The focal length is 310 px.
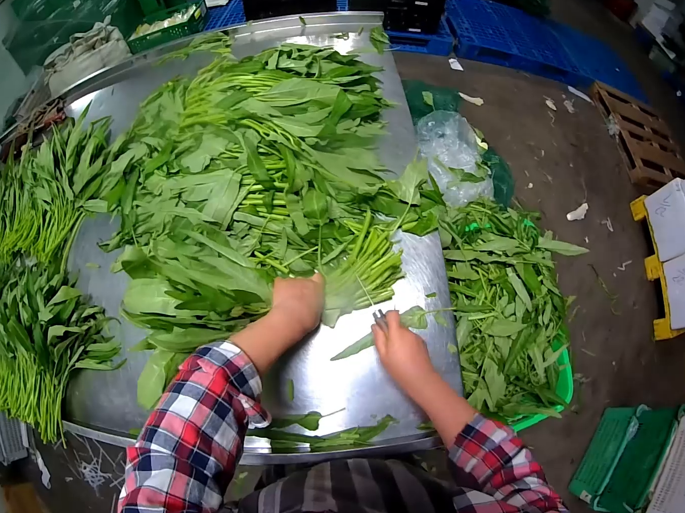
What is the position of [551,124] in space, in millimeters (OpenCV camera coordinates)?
(1325, -861, 1541)

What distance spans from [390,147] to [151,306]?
51.8 centimetres

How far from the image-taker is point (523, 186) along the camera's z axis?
1.45 metres

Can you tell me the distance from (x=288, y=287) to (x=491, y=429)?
335mm

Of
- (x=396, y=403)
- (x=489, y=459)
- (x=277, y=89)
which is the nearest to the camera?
(x=489, y=459)

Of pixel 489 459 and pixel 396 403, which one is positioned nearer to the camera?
pixel 489 459

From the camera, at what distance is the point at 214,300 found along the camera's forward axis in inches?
13.59

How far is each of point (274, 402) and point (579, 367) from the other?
1.52 m

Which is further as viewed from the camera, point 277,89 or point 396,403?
point 277,89

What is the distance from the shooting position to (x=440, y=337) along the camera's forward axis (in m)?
0.50

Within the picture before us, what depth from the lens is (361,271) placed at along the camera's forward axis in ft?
1.64

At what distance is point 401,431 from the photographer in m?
0.45

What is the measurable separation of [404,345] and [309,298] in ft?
0.50

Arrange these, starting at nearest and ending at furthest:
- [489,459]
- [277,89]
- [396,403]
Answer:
1. [489,459]
2. [396,403]
3. [277,89]

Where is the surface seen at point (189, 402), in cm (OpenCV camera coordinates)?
(-14.3, 13.2, 23.7)

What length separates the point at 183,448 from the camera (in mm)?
200

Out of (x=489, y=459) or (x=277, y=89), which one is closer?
(x=489, y=459)

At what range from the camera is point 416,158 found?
0.58m

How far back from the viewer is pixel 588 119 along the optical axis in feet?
5.34

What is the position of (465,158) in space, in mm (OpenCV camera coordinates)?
(402, -324, 936)

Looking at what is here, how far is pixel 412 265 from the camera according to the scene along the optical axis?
21.03 inches

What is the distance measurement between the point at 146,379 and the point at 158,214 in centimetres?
36.1

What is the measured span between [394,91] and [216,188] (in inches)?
18.24
